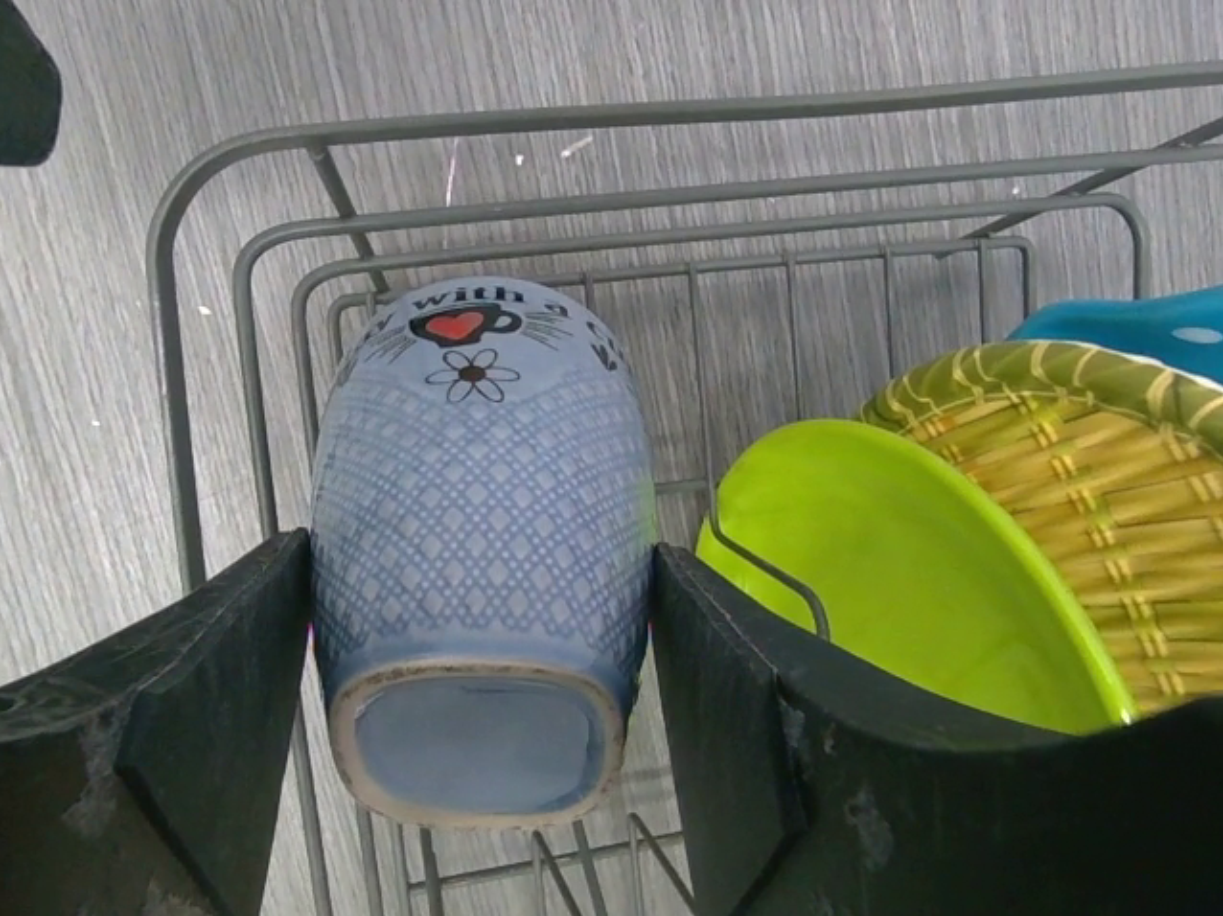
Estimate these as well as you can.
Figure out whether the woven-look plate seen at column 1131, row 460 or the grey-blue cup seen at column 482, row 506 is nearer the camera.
Going with the grey-blue cup.
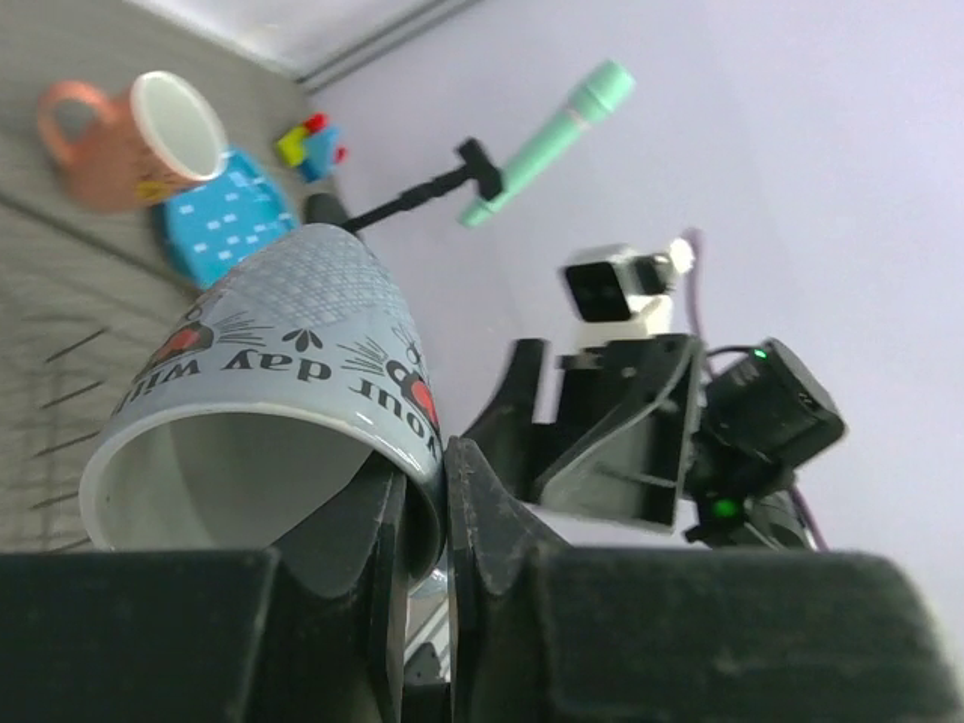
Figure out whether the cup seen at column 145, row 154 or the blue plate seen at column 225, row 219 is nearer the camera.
Going with the cup.
